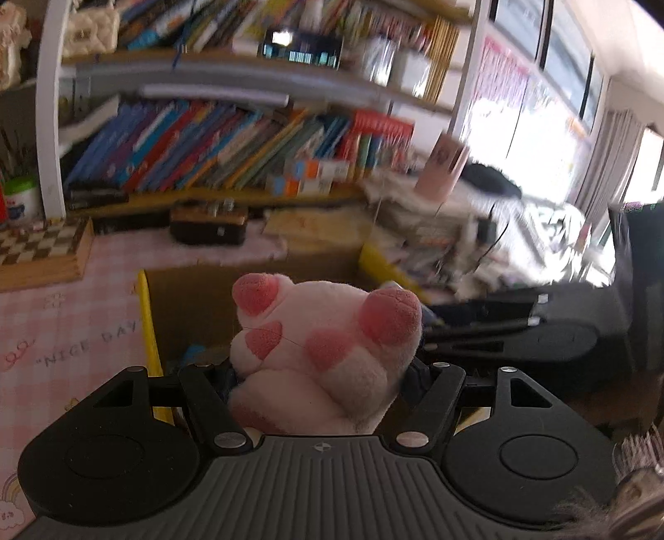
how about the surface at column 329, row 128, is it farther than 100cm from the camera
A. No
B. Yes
A.
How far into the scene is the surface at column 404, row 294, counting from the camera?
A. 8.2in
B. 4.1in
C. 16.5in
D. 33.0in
B.
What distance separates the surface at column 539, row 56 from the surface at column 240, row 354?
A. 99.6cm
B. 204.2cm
B.
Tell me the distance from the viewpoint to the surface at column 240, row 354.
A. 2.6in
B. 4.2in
B.
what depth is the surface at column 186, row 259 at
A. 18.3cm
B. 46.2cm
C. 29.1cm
B.
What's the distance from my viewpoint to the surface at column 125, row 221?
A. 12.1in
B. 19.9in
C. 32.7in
B.
